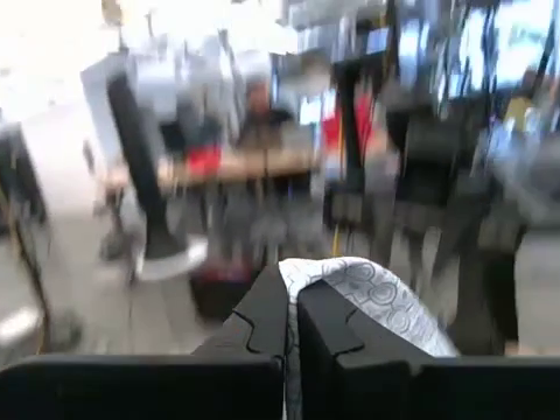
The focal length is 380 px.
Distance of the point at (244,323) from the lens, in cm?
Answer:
6.7
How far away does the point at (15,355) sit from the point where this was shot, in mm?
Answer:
2484
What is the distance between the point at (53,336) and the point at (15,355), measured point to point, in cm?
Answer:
31.0
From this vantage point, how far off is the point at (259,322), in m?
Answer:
0.067
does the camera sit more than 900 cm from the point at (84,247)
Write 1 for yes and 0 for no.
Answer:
0
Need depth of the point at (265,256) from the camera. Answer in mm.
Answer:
3079
